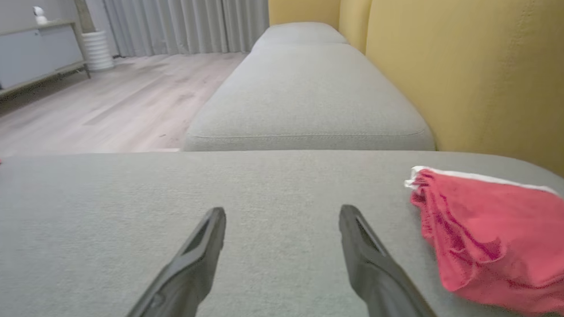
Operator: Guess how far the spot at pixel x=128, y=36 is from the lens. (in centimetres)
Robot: About 366.6 centimetres.
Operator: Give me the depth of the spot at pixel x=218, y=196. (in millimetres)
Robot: About 318 millimetres.
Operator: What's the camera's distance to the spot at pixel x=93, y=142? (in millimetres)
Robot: About 1431 millimetres.
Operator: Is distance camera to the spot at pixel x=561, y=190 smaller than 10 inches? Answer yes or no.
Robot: No.
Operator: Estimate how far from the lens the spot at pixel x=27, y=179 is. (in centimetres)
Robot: About 38.5 centimetres.
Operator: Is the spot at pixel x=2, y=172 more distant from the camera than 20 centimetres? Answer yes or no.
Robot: Yes.
